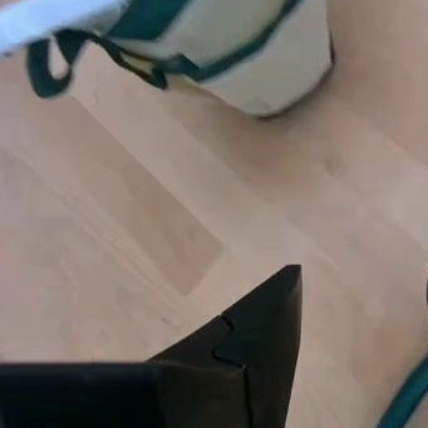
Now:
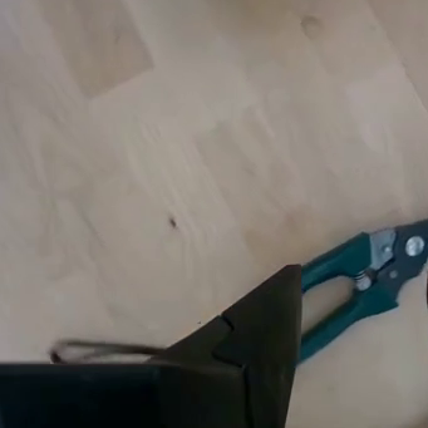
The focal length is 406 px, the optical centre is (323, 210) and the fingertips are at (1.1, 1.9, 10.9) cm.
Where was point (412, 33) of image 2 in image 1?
[427, 139]
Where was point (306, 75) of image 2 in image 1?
[346, 208]
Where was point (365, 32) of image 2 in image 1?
[383, 153]
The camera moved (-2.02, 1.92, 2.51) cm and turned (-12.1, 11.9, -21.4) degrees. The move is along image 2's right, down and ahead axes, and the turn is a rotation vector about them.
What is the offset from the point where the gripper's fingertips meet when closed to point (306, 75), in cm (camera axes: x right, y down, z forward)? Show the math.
In image 1: (346, 208)
Lens distortion: small
Corrected for the turn = (346, 208) rotated by (12.1, -11.9, 21.4) degrees = (278, 115)
Parallax in y = 115 - 75 = 40 px
Pixels from centre = 115 - 210 = -95 px
Depth = (focal length × move down - pixels from centre × move ahead) / parallax = (406 × 1.92 - (-95) × 2.51) / 40 = (779.52 - (-238.45)) / 40 = 1017.97 / 40 = 25.4 cm
Right of the camera = (x - centre x) × depth / focal length = (306 - 323) × 25.4 / 406 = -1.1 cm
Down from the camera = (y - centre y) × depth / focal length = (75 - 210) × 25.4 / 406 = -8.4 cm
From the fingertips = (right, down, depth) - fingertips = (-1.1, -8.4, 25.4) - (1.1, 1.9, 10.9) = (-2.2, -10.3, 14.5) cm
Between the fingers? no
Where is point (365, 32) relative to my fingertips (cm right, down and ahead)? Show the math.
In image 1: (383, 153)
Lens distortion: small
Corrected for the turn = (383, 153) rotated by (12.1, -11.9, 21.4) degrees = (334, 76)
Parallax in y = 76 - 32 = 44 px
Pixels from centre = 76 - 210 = -134 px
Depth = (focal length × move down - pixels from centre × move ahead) / parallax = (406 × 1.92 - (-134) × 2.51) / 44 = (779.52 - (-336.34)) / 44 = 1115.86 / 44 = 25.4 cm
Right of the camera = (x - centre x) × depth / focal length = (365 - 323) × 25.4 / 406 = 2.6 cm
Down from the camera = (y - centre y) × depth / focal length = (32 - 210) × 25.4 / 406 = -11.1 cm
From the fingertips = (right, down, depth) - fingertips = (2.6, -11.1, 25.4) - (1.1, 1.9, 10.9) = (1.5, -13.0, 14.5) cm
Between the fingers? no
